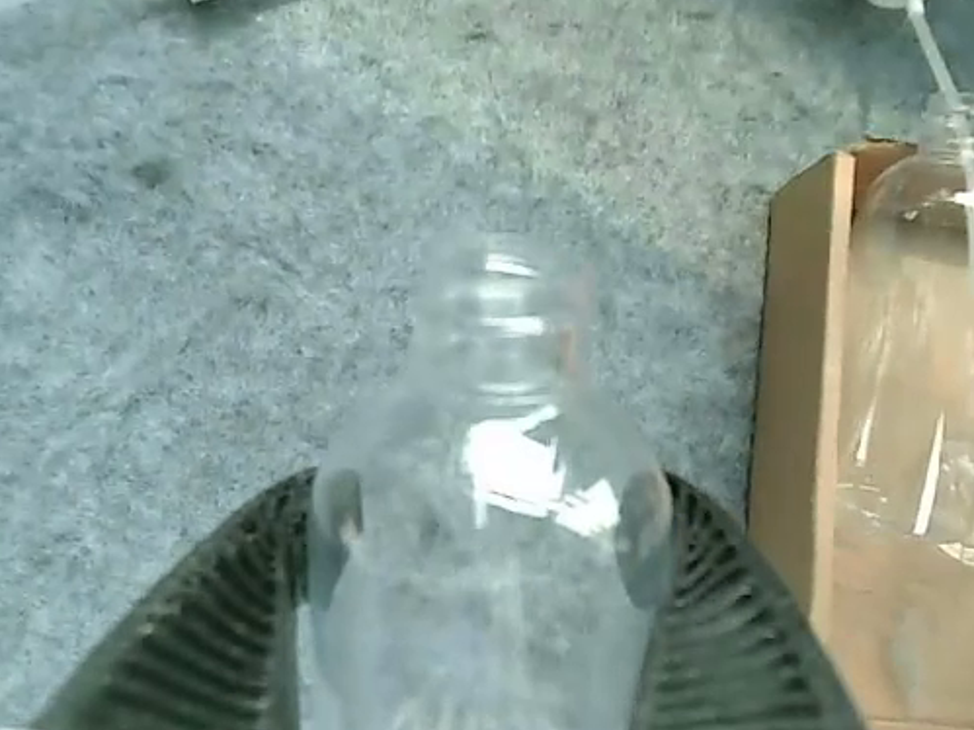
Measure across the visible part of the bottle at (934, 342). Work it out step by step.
Physical size ≈ 12.2 cm
Edges: (920, 535), (952, 108)
Apparent size = √((952 - 920)² + (535 - 108)²) = 428 px
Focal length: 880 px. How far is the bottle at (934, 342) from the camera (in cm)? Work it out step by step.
Distance = focal length · physical size / apparent size = 880 · 12.2 / 428 = 25.1 cm
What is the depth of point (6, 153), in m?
0.24
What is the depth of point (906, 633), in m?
0.25
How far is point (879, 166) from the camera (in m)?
0.23
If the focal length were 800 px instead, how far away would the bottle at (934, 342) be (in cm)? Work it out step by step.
Distance = focal length · physical size / apparent size = 800 · 12.2 / 428 = 22.8 cm
